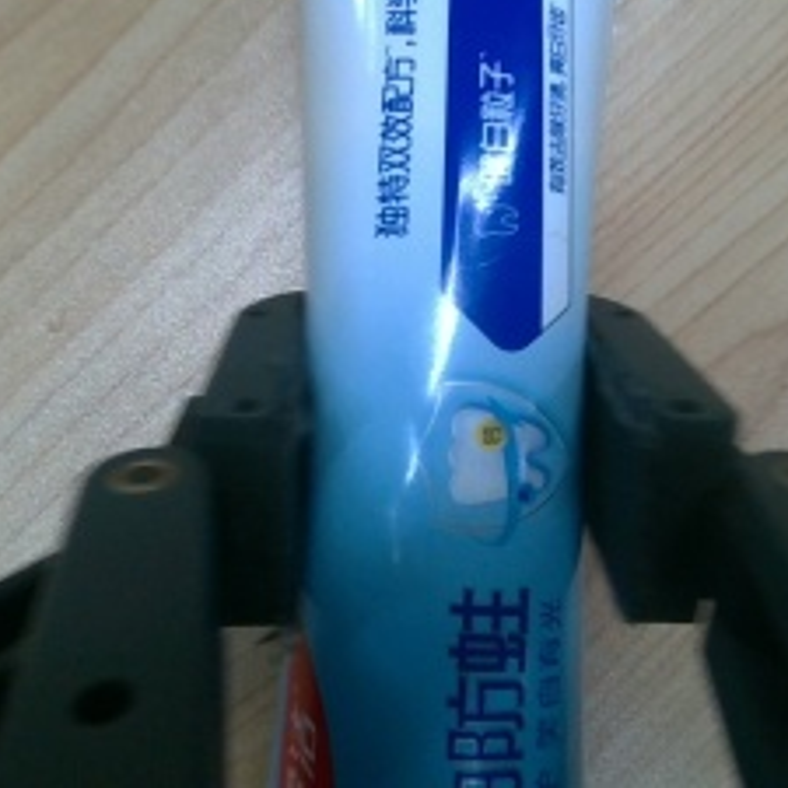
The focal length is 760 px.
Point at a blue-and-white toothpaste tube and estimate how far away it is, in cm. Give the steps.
Position in the image: (453, 33)
Opposite edges: (313, 364), (579, 371)
Span in pixels = sqrt((579 - 313)^2 + (371 - 364)^2) = 266 px
True span: about 2.9 cm
Distance = focal length * true span / span in pixels = 760 * 2.9 / 266 = 8.3 cm
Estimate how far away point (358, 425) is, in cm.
8.2
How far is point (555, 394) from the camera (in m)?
0.082
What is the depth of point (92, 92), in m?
0.118
